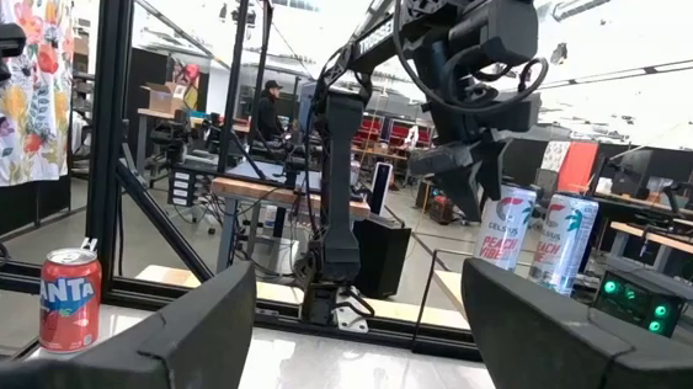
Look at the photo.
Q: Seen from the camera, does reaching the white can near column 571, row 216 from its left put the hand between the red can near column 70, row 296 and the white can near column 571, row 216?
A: Yes
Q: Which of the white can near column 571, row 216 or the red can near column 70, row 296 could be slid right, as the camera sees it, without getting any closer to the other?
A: The white can
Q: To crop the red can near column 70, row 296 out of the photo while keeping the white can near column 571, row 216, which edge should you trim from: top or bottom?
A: Bottom
